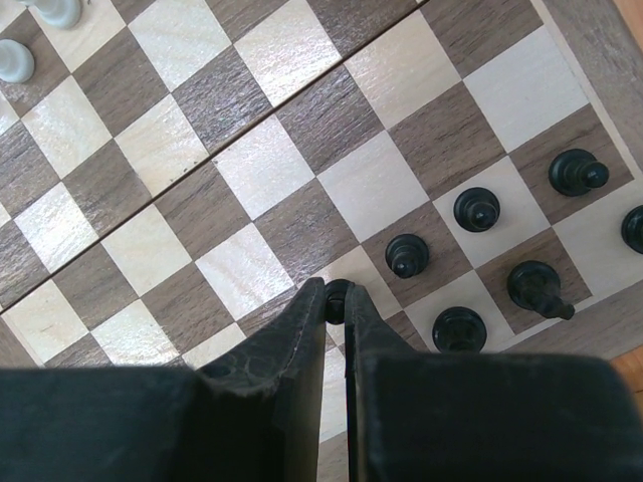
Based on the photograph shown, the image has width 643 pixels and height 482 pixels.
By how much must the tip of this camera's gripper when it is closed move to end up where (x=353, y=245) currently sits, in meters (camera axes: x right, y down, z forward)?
(0.007, -0.015, 0.013)

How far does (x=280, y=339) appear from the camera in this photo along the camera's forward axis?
0.093 meters

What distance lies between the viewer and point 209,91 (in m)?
0.164

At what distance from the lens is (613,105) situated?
13.4 centimetres

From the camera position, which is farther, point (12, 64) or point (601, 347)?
point (12, 64)

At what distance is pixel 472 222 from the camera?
14.6 centimetres

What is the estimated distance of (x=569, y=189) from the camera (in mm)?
137

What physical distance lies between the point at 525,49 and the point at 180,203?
0.138 meters

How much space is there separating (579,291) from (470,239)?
1.68 inches

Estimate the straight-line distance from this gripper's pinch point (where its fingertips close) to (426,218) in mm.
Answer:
42

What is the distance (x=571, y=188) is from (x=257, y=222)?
0.112 metres

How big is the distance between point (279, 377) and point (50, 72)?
0.171 meters

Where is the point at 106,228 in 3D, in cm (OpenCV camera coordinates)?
(-8.8, -0.5, 18.4)

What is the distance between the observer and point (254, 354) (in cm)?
8.4

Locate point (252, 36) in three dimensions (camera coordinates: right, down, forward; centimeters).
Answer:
(-2.5, -7.4, 15.7)

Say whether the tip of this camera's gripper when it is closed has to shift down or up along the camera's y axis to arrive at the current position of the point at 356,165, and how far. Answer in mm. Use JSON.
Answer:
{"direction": "up", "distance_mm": 45}

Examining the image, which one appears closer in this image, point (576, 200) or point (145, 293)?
point (576, 200)

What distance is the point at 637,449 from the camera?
2.8 cm

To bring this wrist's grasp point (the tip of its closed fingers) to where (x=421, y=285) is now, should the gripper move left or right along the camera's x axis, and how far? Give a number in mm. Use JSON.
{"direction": "right", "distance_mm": 32}

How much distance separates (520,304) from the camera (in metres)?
0.148

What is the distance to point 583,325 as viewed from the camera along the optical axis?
0.149 metres

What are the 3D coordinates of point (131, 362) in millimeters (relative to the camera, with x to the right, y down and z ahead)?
(-82, 53, 194)

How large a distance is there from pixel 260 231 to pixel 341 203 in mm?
34

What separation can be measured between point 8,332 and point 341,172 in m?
0.170

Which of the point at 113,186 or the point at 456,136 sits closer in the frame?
the point at 456,136
